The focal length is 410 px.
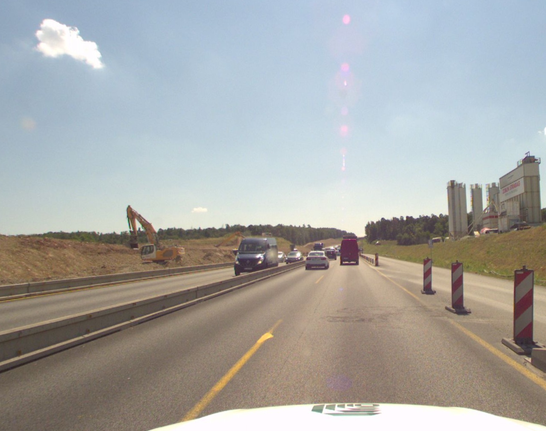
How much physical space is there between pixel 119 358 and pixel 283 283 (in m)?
13.1

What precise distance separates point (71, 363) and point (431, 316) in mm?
6884

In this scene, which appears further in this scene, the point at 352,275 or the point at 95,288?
the point at 352,275

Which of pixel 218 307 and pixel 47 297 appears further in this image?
pixel 47 297

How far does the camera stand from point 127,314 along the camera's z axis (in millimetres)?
9063

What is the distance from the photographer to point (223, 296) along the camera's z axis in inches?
571

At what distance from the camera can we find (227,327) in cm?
842

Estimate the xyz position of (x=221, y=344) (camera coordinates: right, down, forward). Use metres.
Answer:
(-0.78, 2.05, 6.73)

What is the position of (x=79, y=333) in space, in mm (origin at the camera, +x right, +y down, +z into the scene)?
(-3217, 2011, 7570)

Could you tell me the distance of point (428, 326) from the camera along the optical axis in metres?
7.68

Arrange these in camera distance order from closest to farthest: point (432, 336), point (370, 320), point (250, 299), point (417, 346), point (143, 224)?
point (417, 346), point (432, 336), point (370, 320), point (250, 299), point (143, 224)

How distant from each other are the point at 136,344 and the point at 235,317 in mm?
2905

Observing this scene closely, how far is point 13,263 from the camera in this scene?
51.8m

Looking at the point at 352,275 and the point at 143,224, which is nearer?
the point at 352,275

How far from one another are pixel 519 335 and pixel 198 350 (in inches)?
194

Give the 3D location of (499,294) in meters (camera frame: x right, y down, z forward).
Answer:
(7.58, 2.59, 12.64)

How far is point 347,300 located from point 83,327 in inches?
287

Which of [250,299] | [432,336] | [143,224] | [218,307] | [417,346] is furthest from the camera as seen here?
[143,224]

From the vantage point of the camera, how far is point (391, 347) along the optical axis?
20.0 feet

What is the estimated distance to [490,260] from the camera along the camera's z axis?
3183 cm

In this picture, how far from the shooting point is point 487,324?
300 inches

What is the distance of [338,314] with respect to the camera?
31.6 ft

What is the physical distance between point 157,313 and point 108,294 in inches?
310
